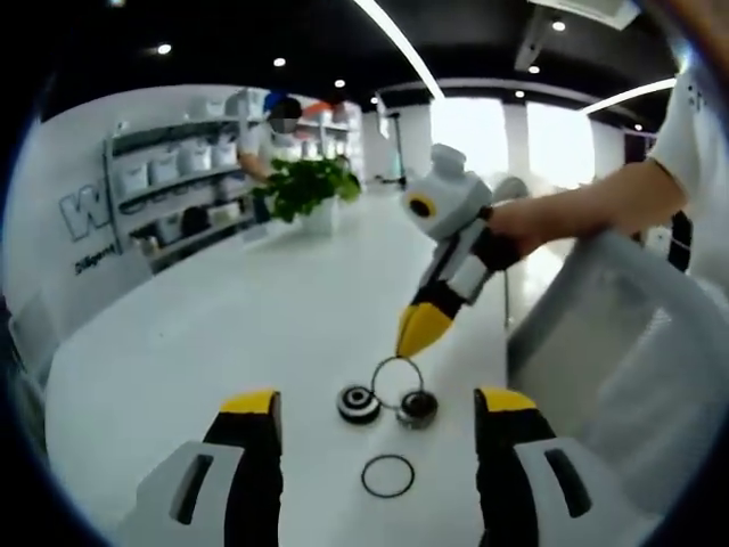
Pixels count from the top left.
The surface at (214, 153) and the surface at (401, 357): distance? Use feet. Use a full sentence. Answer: The surface at (401, 357) lies at a distance from the surface at (214, 153) of about 8.1 feet.
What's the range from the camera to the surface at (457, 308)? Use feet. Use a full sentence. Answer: The camera sees the surface at (457, 308) at a depth of 0.6 feet.
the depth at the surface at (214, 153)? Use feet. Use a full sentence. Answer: The distance between the camera and the surface at (214, 153) comes out to 5.6 feet.
